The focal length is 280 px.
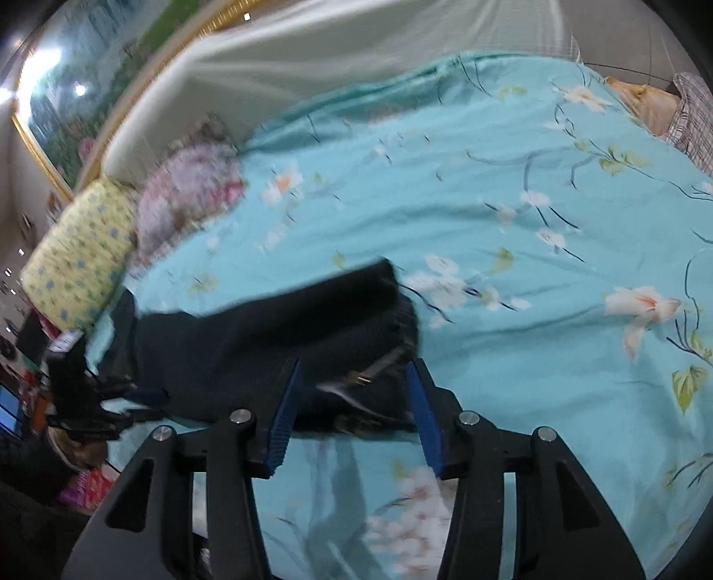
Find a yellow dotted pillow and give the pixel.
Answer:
(80,250)

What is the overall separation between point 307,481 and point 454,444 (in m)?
0.117

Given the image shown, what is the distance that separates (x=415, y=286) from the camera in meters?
0.196

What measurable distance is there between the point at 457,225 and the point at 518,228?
5.2 centimetres

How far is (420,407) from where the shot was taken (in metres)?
0.094

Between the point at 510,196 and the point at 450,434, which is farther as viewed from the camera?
the point at 510,196

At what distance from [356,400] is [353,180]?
28.0 cm

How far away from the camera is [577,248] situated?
0.477ft

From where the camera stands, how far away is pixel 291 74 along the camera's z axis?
1.416ft

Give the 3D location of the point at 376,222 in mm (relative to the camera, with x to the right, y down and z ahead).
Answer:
(21, -71, 263)

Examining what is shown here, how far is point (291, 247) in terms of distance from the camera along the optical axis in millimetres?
317

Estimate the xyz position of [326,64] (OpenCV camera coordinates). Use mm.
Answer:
(-58, -477, 417)

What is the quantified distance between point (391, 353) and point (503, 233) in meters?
0.130

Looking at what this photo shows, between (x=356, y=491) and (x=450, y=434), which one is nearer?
(x=450, y=434)

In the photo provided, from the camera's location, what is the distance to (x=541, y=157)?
20.4cm

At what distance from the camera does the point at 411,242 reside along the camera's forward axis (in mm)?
226

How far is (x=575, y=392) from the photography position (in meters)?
0.100

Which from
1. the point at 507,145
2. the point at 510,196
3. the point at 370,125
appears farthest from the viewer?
the point at 370,125
